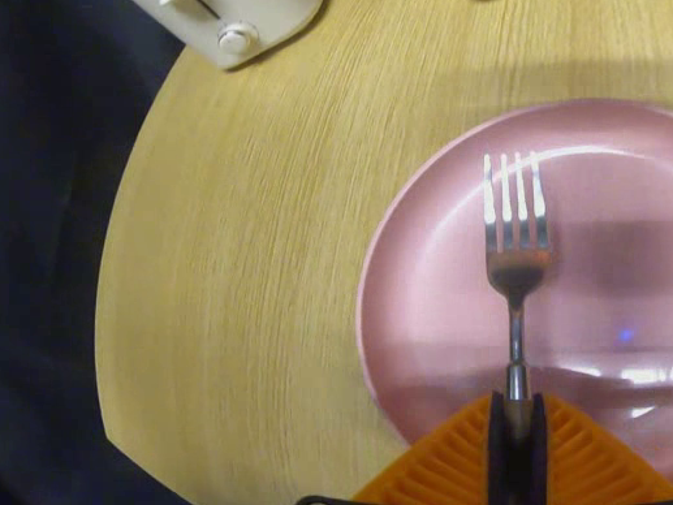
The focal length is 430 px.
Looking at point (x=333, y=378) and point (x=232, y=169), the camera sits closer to point (x=333, y=378).
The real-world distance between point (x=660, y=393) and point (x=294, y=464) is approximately 23.2 cm.
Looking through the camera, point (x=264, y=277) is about 29.5 cm away.
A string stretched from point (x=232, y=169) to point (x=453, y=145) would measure 20.5 cm.
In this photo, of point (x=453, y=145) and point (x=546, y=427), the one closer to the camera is point (x=546, y=427).
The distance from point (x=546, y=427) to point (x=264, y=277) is 22.0 cm.
